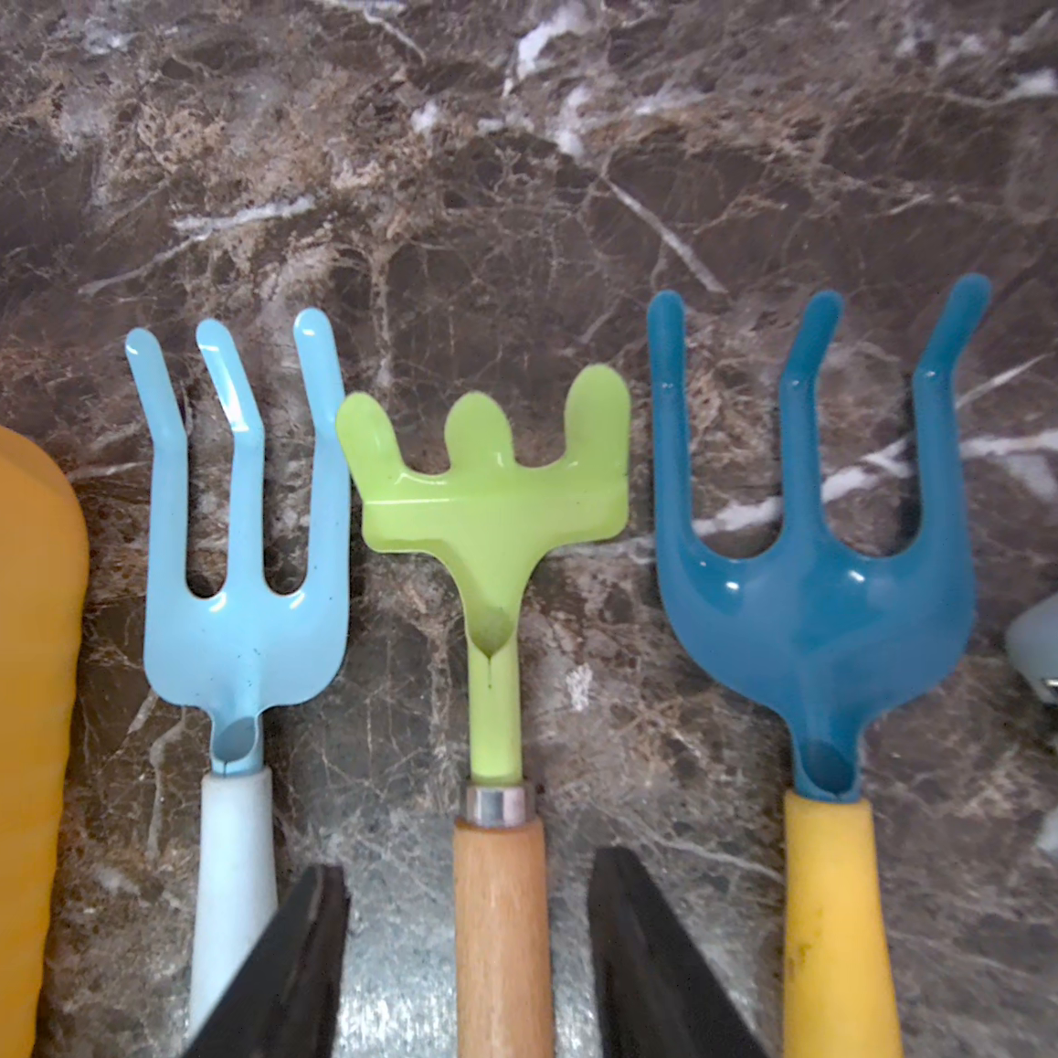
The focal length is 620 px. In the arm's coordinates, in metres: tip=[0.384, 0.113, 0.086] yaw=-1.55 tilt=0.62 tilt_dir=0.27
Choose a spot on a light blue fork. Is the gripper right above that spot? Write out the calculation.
Light blue fork: at (245, 587)
Going straight down, the gripper lands at: (494, 806)
Error right in the picture ≈ -0.072 m
Error up in the picture ≈ 0.052 m
Picture right, in the arm's axes = (cos(yaw), sin(yaw)) = (cos(-1.55), sin(-1.55)) = (0.021, -1.000)
Picture up, in the arm's axes = (-sin(yaw), cos(yaw)) = (1.000, 0.021)
Move = error right × picture right + error up × picture up = -0.072 × (0.021, -1.000) + 0.052 × (1.000, 0.021) = (0.050, 0.073) m
Goal = tip + move = (0.384, 0.113) + (0.050, 0.073) = (0.434, 0.186) m
Distance to move = √(0.050² + 0.073²) = 0.088 m
Lined up (within 0.02 m)? 0.088 ≥ 0.02, so no
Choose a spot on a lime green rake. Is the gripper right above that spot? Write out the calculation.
Lime green rake: at (492, 493)
Going straight down, the gripper lands at: (494, 806)
Error right in the picture ≈ 0.000 m
Error up in the picture ≈ 0.073 m
Picture right, in the arm's axes = (cos(yaw), sin(yaw)) = (cos(-1.55), sin(-1.55)) = (0.021, -1.000)
Picture up, in the arm's axes = (-sin(yaw), cos(yaw)) = (1.000, 0.021)
Move = error right × picture right + error up × picture up = 0.000 × (0.021, -1.000) + 0.073 × (1.000, 0.021) = (0.073, 0.002) m
Goal = tip + move = (0.384, 0.113) + (0.073, 0.002) = (0.457, 0.115) m
Distance to move = √(0.073² + 0.002²) = 0.073 m
Lined up (within 0.02 m)? 0.073 ≥ 0.02, so no
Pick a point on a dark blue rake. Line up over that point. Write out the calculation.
Dark blue rake: at (814, 587)
Going straight down, the gripper lands at: (494, 806)
Error right in the picture ≈ 0.079 m
Error up in the picture ≈ 0.049 m
Picture right, in the arm's axes = (cos(yaw), sin(yaw)) = (cos(-1.55), sin(-1.55)) = (0.021, -1.000)
Picture up, in the arm's axes = (-sin(yaw), cos(yaw)) = (1.000, 0.021)
Move = error right × picture right + error up × picture up = 0.079 × (0.021, -1.000) + 0.049 × (1.000, 0.021) = (0.051, -0.078) m
Goal = tip + move = (0.384, 0.113) + (0.051, -0.078) = (0.435, 0.035) m
Distance to move = √(0.051² + (-0.078)²) = 0.093 m
Lined up before moving (within 0.02 m)? 0.093 ≥ 0.02, so no
